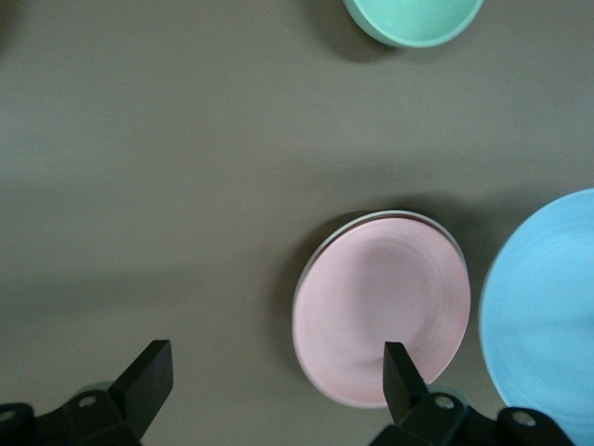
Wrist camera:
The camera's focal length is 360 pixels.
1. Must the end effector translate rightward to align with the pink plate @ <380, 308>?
Yes.
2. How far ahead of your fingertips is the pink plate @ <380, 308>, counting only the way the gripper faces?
Ignoring sideways offset, the pink plate @ <380, 308> is ahead of the fingertips along the gripper's axis by 0.208 m.
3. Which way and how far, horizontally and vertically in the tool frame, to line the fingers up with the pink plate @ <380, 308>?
To center the pink plate @ <380, 308> on the tool axis, the gripper moves 0.094 m to the right and 0.040 m down.
